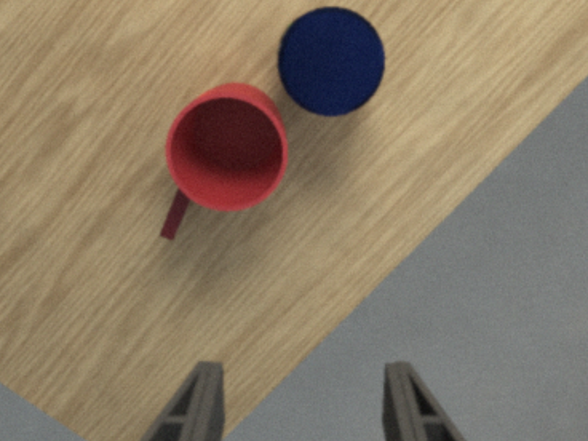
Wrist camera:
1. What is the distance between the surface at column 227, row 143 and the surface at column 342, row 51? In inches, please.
6 inches
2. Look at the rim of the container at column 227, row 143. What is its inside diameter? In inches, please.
3 inches
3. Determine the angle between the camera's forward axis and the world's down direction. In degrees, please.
19 deg
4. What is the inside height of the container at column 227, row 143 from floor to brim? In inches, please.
4 inches
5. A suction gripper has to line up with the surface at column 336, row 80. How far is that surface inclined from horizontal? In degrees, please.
0 deg
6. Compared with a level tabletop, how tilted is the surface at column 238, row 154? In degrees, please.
0 deg
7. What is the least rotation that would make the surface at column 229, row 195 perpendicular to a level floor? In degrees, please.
1 deg
